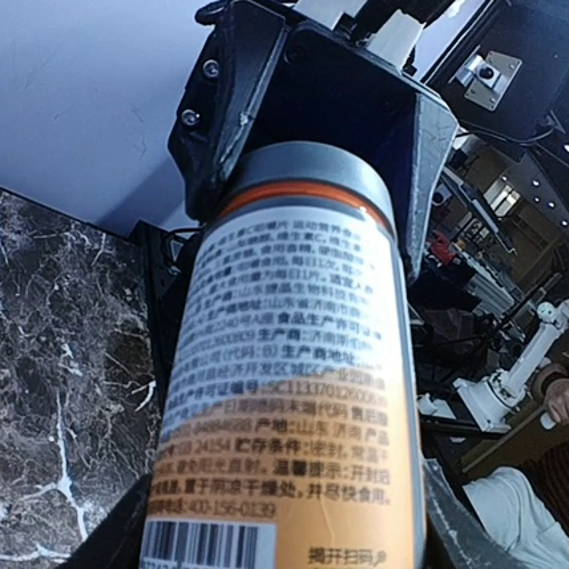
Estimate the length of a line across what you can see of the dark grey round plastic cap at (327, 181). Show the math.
Real span ≈ 3.9 cm
Opposite edges: (243, 161), (390, 196)
Span in the image = √((390 - 243)² + (196 - 161)²) = 151 px
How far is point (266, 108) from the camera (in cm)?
17.4
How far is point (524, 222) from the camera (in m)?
4.636
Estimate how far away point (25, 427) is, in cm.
34.7
